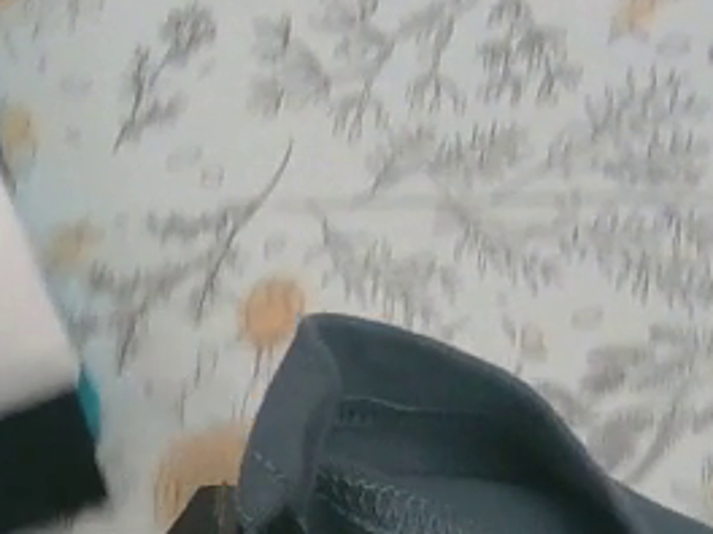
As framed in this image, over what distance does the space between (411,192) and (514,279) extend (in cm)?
4.0

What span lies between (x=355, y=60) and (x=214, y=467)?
134 mm

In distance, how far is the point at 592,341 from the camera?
302 mm

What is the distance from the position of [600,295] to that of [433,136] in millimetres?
69

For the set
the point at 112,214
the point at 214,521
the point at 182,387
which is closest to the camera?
the point at 214,521

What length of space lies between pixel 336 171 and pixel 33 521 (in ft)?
0.445

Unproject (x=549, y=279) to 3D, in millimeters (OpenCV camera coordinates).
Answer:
(54, 4, 309)

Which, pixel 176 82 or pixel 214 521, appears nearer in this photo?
pixel 214 521

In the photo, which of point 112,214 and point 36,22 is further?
point 36,22

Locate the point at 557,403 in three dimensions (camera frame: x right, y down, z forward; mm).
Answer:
(55, 38, 295)

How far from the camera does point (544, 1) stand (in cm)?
34.2

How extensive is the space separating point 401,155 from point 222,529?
0.216 m

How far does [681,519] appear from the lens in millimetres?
279

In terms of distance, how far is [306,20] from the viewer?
345mm

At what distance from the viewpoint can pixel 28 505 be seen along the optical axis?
0.915 feet

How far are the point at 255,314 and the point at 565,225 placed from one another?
93 millimetres

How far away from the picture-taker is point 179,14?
34.8 cm

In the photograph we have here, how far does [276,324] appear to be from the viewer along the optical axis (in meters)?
0.308

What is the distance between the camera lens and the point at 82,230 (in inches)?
12.68

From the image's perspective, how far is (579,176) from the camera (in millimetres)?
320

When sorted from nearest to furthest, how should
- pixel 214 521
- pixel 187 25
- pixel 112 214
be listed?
pixel 214 521 → pixel 112 214 → pixel 187 25

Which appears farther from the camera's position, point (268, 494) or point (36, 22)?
point (36, 22)

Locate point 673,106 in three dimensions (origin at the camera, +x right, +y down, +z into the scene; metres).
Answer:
(0.092, -0.046, 0.327)
